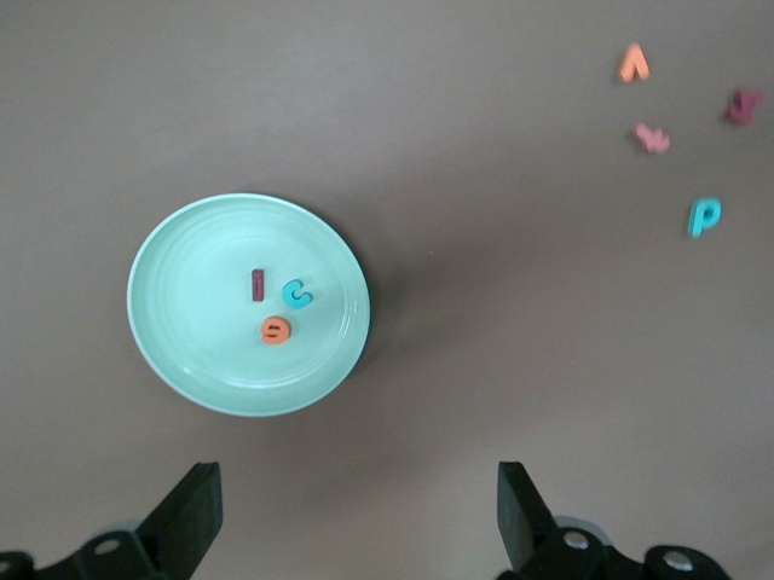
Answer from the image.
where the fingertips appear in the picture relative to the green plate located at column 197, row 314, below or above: Below
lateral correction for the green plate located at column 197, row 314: Left by 16 centimeters
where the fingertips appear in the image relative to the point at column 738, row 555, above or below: Above
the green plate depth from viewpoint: 41 centimeters
